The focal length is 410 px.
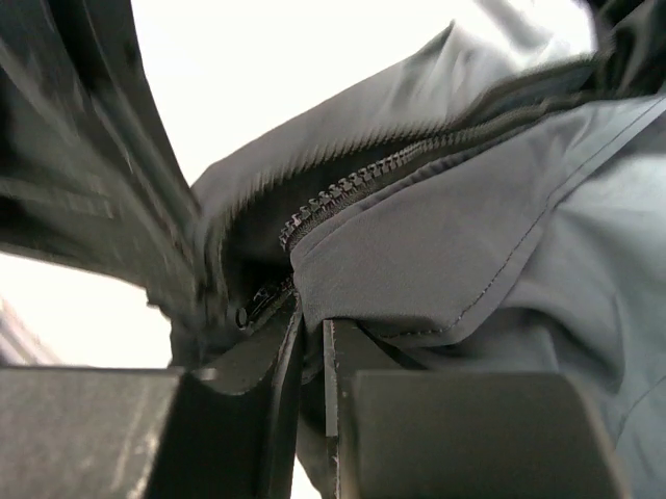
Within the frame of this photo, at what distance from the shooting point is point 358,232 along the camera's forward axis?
0.484 ft

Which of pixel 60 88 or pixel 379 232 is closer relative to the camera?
pixel 60 88

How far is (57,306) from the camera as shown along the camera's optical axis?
18.22 inches

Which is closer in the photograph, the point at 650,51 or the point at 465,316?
the point at 465,316

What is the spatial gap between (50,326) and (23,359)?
0.157ft

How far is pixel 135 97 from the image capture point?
0.135m

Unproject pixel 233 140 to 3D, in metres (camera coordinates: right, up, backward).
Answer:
(-0.113, 0.130, -0.460)

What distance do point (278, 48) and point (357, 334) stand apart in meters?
0.495

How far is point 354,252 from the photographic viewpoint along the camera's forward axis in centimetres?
14.3

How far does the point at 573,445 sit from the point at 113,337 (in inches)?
17.96

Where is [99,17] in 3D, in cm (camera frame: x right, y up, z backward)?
(-7.3, 7.5, -12.6)

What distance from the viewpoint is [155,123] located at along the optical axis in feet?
0.461

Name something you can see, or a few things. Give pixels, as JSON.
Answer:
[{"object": "zipper teeth", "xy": [353, 186]}]

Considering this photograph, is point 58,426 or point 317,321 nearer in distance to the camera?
point 58,426

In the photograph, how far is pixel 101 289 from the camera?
17.62 inches

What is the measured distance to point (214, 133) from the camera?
1.572ft

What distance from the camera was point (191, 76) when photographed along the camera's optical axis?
0.547 metres

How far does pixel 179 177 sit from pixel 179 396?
0.117m
